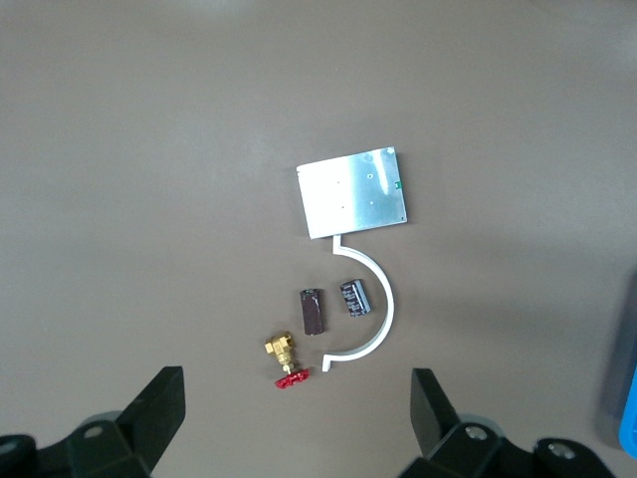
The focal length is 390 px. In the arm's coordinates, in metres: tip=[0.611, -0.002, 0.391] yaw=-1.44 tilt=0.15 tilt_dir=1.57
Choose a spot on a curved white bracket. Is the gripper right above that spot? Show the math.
Curved white bracket: pixel (350, 253)
Where the gripper would land: (355, 267)
Error right in the picture ≈ -0.004 m
Error up in the picture ≈ 0.023 m
Picture right, in the arm's axes = (cos(yaw), sin(yaw)) = (cos(-1.44), sin(-1.44)) = (0.130, -0.991)
Picture up, in the arm's axes = (-sin(yaw), cos(yaw)) = (0.991, 0.130)
Move = error right * picture right + error up * picture up = -0.004 * (0.130, -0.991) + 0.023 * (0.991, 0.130) = (0.022, 0.007) m
New position = tip + move = (0.611, -0.002) + (0.022, 0.007) = (0.633, 0.005) m
Length of the move = sqrt(0.022^2 + 0.007^2) = 0.023 m
Lined up (within 0.02 m)? 0.023 >= 0.02, so no
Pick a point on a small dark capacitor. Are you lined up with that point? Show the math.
Small dark capacitor: pixel (313, 321)
Where the gripper would land: (355, 267)
Error right in the picture ≈ -0.060 m
Error up in the picture ≈ -0.076 m
Picture right, in the arm's axes = (cos(yaw), sin(yaw)) = (cos(-1.44), sin(-1.44)) = (0.130, -0.991)
Picture up, in the arm's axes = (-sin(yaw), cos(yaw)) = (0.991, 0.130)
Move = error right * picture right + error up * picture up = -0.060 * (0.130, -0.991) + (-0.076) * (0.991, 0.130) = (-0.083, 0.050) m
New position = tip + move = (0.611, -0.002) + (-0.083, 0.050) = (0.528, 0.048) m
Length of the move = sqrt((-0.083)^2 + 0.050^2) = 0.097 m
Lined up (within 0.02 m)? 0.097 >= 0.02, so no
